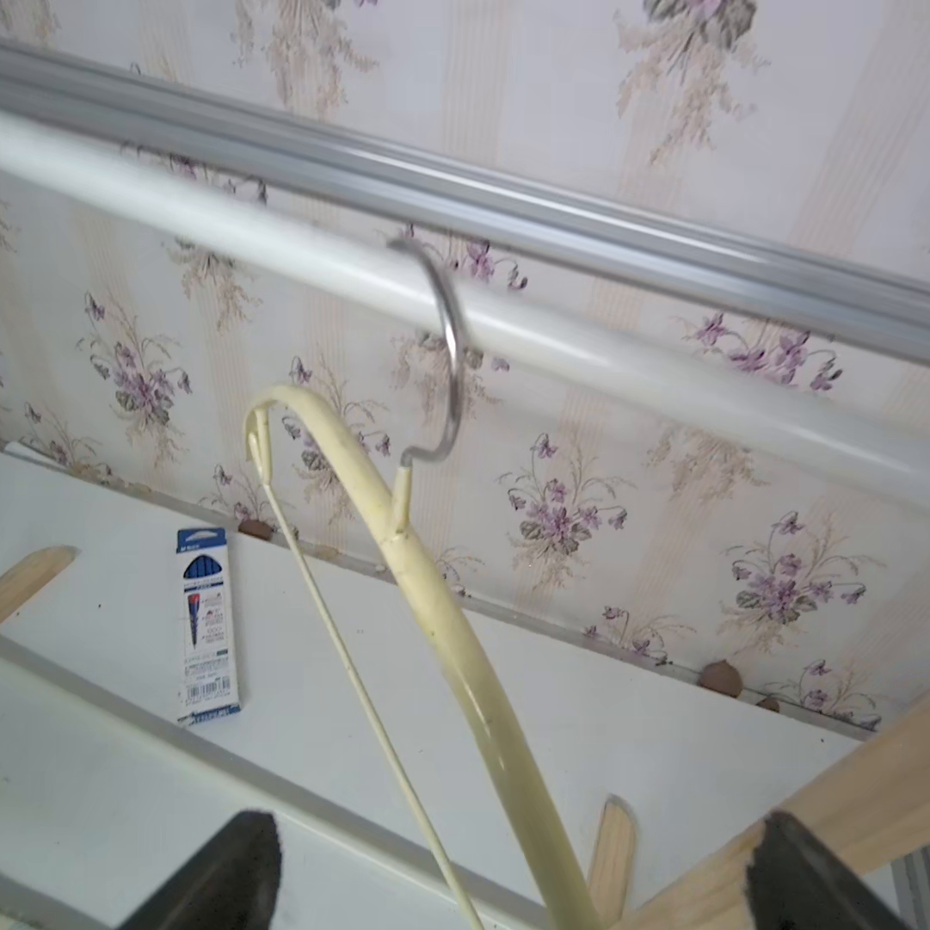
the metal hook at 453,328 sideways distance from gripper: left 11 mm
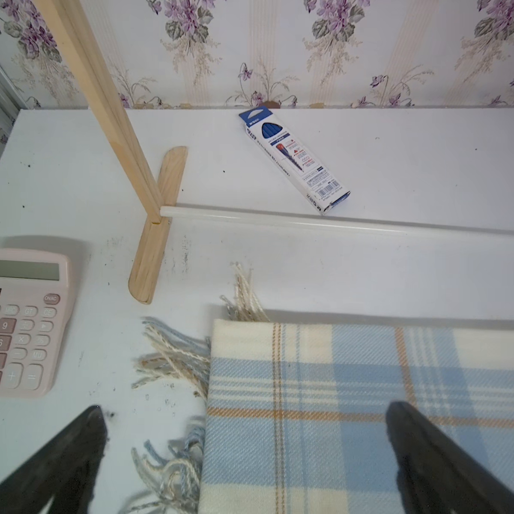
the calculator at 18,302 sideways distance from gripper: left 260 mm
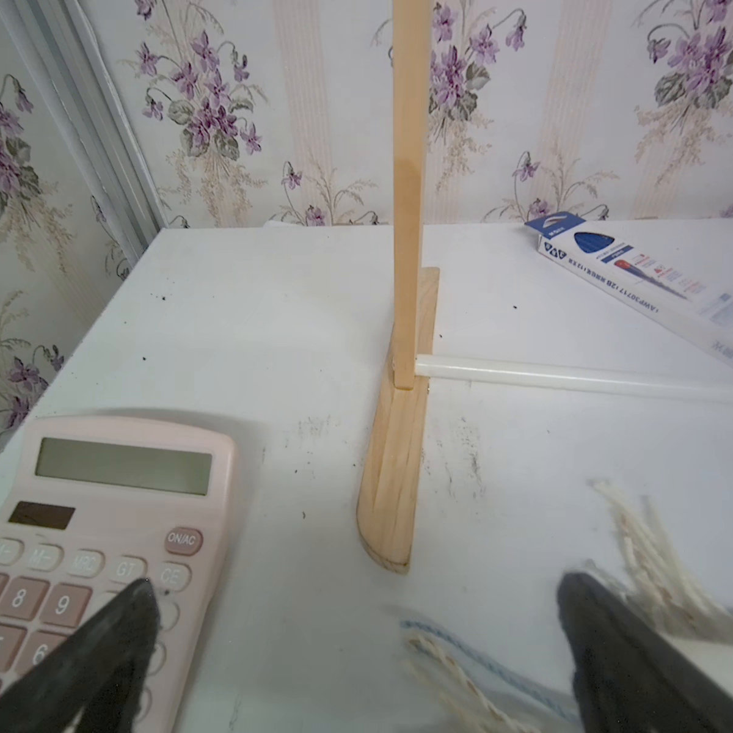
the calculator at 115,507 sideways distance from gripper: left 121 mm
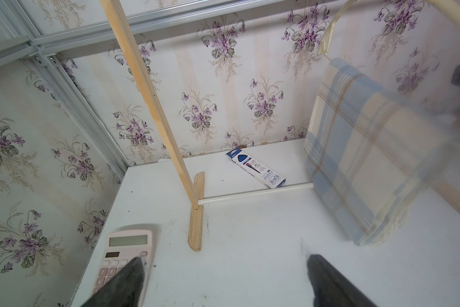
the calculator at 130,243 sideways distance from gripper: left 226 mm
